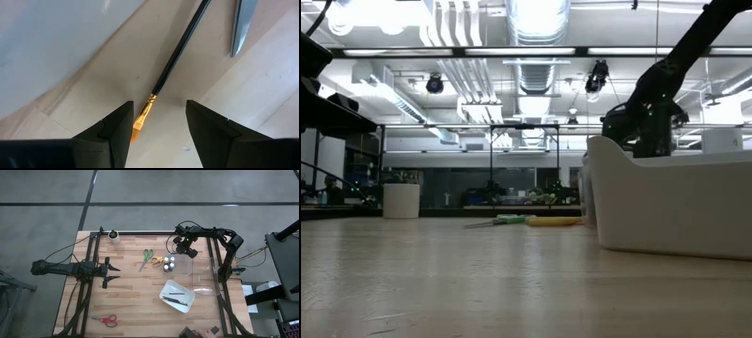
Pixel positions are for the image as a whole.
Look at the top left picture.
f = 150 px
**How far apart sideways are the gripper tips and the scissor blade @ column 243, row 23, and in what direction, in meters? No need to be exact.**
Right: 0.05 m.

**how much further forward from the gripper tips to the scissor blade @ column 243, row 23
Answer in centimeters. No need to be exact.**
1 cm.

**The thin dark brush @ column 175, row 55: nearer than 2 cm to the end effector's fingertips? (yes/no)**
No.

